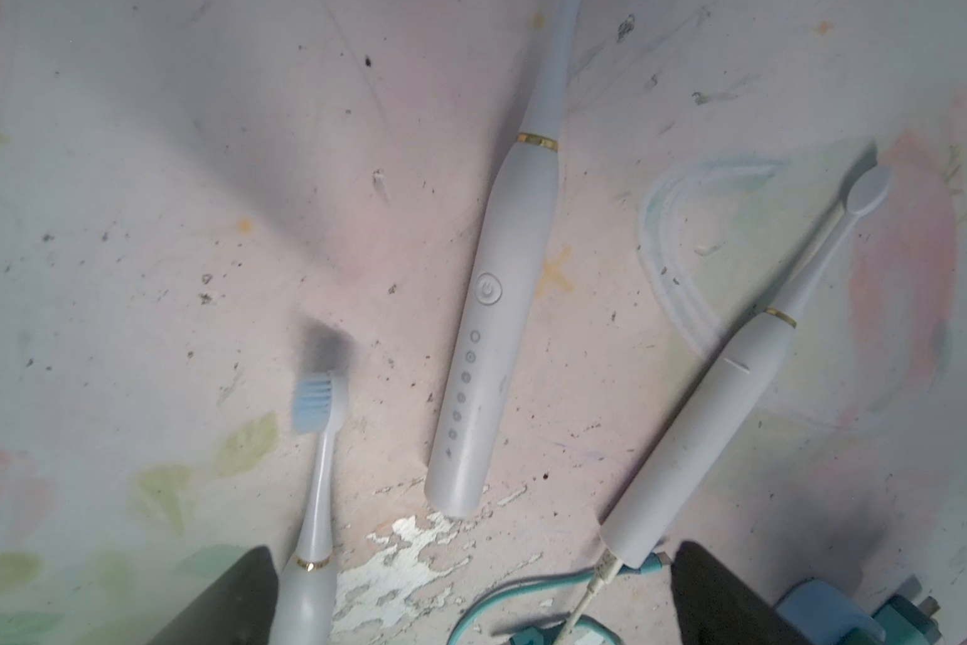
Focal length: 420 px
claw tip to the white electric toothbrush at x=740, y=376 distance: 6.4 in
